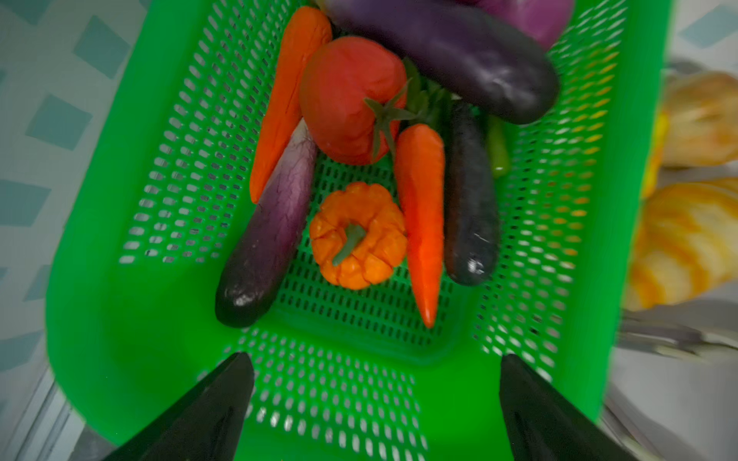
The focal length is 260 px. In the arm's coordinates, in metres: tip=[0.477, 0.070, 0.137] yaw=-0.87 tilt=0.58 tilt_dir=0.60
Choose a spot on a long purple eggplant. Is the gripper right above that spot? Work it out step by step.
Long purple eggplant: pixel (260, 260)
Spot straight below the gripper: (361, 306)
Gap right in the image ≈ -0.069 m
Gap up in the image ≈ 0.036 m
Image right, in the arm's axes = (cos(yaw), sin(yaw)) = (cos(-0.87), sin(-0.87)) = (0.645, -0.764)
Image up, in the arm's axes = (-sin(yaw), cos(yaw)) = (0.764, 0.645)
Move = gap right * image right + gap up * image up = -0.069 * (0.645, -0.764) + 0.036 * (0.764, 0.645) = (-0.017, 0.076) m
Goal = tip + move = (0.477, 0.070) + (-0.017, 0.076) = (0.460, 0.146) m
Distance to move = sqrt((-0.017)^2 + 0.076^2) = 0.078 m
Lined up (within 0.02 m)? 0.078 >= 0.02, so no
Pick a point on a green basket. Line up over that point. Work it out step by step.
Green basket: pixel (373, 386)
Spot straight below the gripper: (361, 306)
Gap right in the image ≈ 0.007 m
Gap up in the image ≈ -0.043 m
Image right, in the arm's axes = (cos(yaw), sin(yaw)) = (cos(-0.87), sin(-0.87)) = (0.645, -0.764)
Image up, in the arm's axes = (-sin(yaw), cos(yaw)) = (0.764, 0.645)
Move = gap right * image right + gap up * image up = 0.007 * (0.645, -0.764) + (-0.043) * (0.764, 0.645) = (-0.028, -0.033) m
Goal = tip + move = (0.477, 0.070) + (-0.028, -0.033) = (0.449, 0.037) m
Distance to move = sqrt((-0.028)^2 + (-0.033)^2) = 0.043 m
Lined up before moving (within 0.02 m)? 0.043 >= 0.02, so no
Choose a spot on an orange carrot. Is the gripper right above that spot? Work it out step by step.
Orange carrot: pixel (421, 159)
Spot straight below the gripper: (361, 306)
Gap right in the image ≈ 0.042 m
Gap up in the image ≈ 0.104 m
Image right, in the arm's axes = (cos(yaw), sin(yaw)) = (cos(-0.87), sin(-0.87)) = (0.645, -0.764)
Image up, in the arm's axes = (-sin(yaw), cos(yaw)) = (0.764, 0.645)
Move = gap right * image right + gap up * image up = 0.042 * (0.645, -0.764) + 0.104 * (0.764, 0.645) = (0.107, 0.035) m
Goal = tip + move = (0.477, 0.070) + (0.107, 0.035) = (0.584, 0.105) m
Distance to move = sqrt(0.107^2 + 0.035^2) = 0.113 m
Lined up (within 0.02 m)? 0.113 >= 0.02, so no
